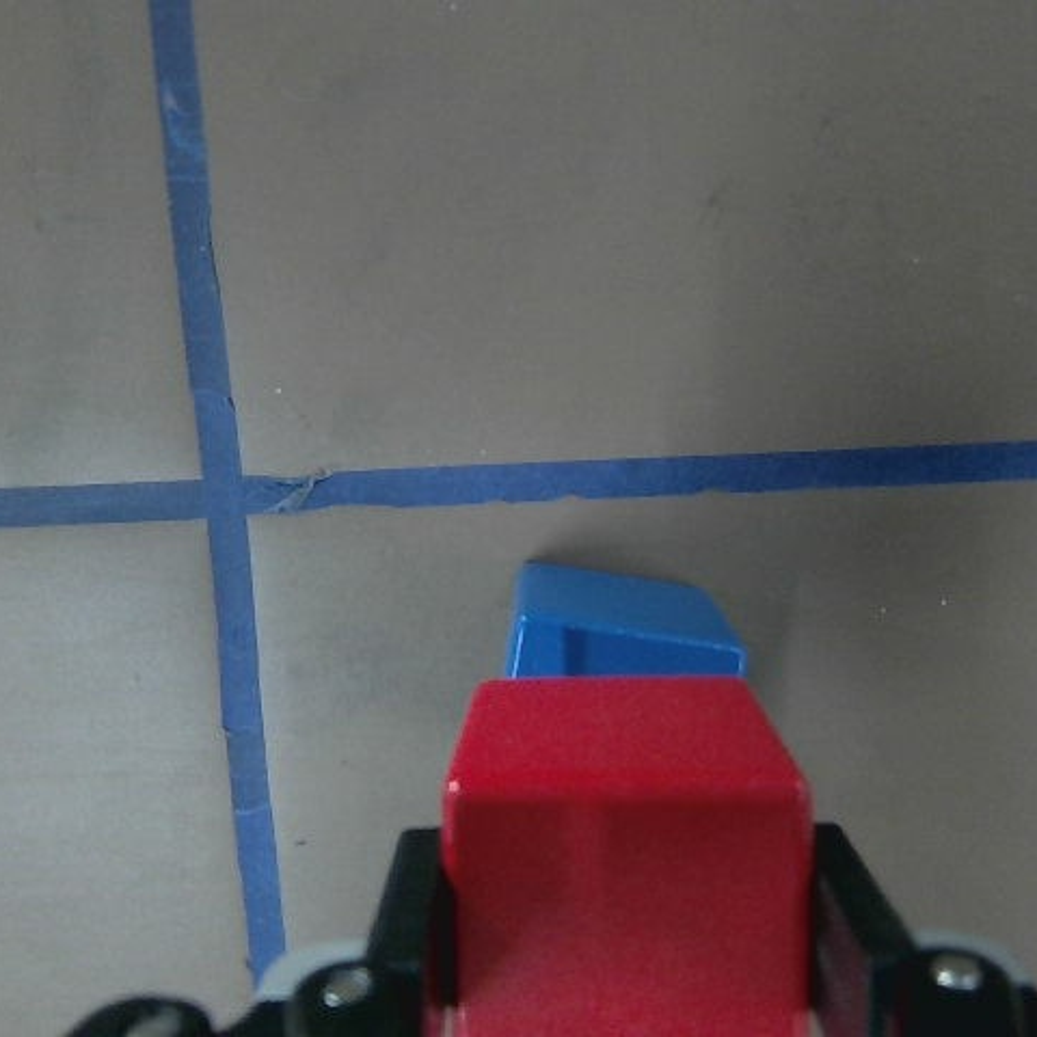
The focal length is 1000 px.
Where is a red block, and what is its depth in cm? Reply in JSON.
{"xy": [629, 822], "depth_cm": 13.3}
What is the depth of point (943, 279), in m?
0.24
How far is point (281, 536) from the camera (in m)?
0.25
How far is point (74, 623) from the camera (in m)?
0.26
